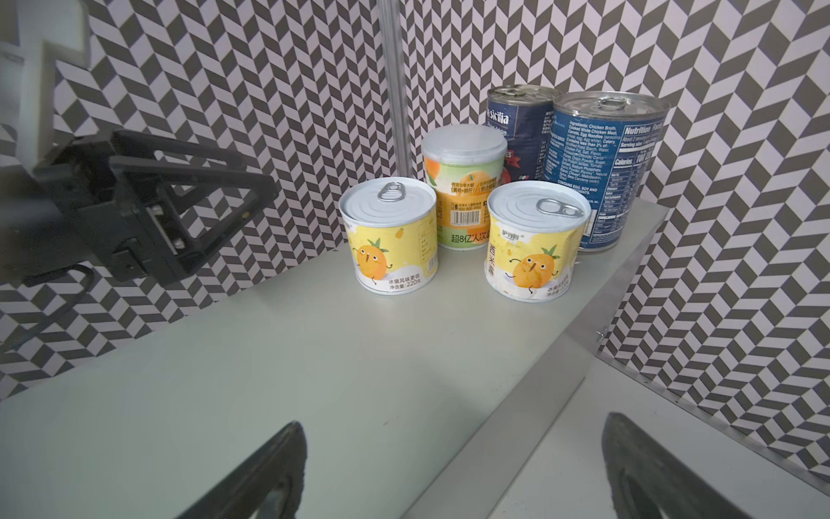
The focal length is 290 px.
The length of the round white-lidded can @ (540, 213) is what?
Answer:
about 95 millimetres
